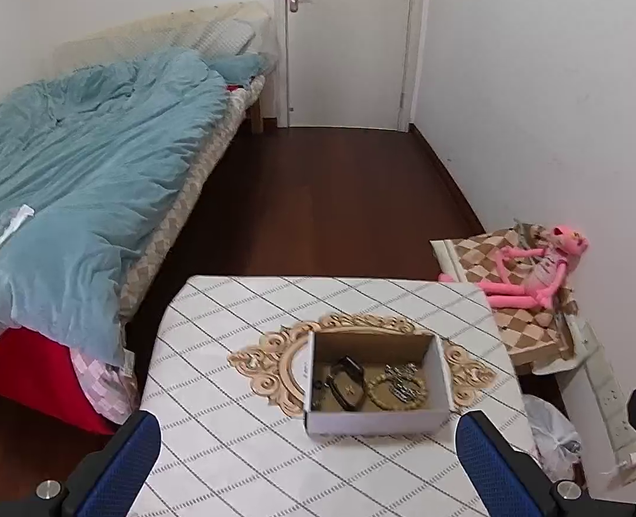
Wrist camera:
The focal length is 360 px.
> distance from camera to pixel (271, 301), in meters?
0.610 m.
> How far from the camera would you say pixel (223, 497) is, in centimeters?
Roughly 35.5 cm from the viewpoint.
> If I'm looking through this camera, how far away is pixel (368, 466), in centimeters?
I'd say 39.7 cm.
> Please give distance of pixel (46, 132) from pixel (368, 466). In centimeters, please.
Around 182.5 cm, point to point.
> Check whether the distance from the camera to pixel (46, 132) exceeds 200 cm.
no
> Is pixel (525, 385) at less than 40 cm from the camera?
no
